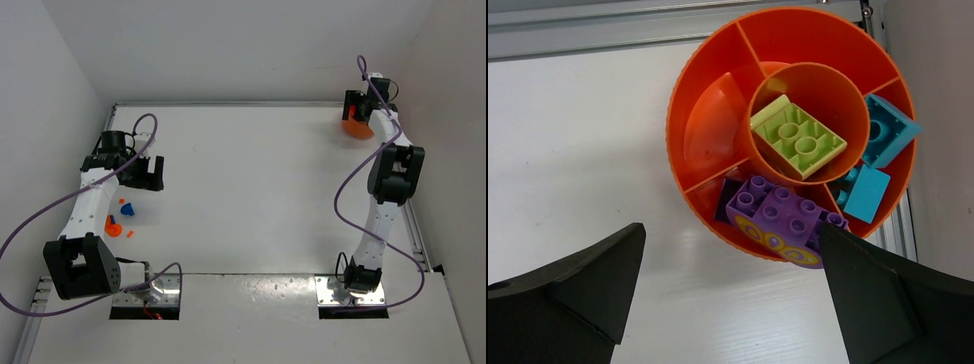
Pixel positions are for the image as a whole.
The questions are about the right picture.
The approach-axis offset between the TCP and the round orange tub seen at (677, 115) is 7.6 cm.
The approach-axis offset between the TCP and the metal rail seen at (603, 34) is 19.6 cm.
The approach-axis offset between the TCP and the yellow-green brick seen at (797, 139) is 5.5 cm.
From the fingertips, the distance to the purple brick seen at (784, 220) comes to 2.7 cm.
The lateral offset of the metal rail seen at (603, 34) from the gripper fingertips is 11.5 cm left.
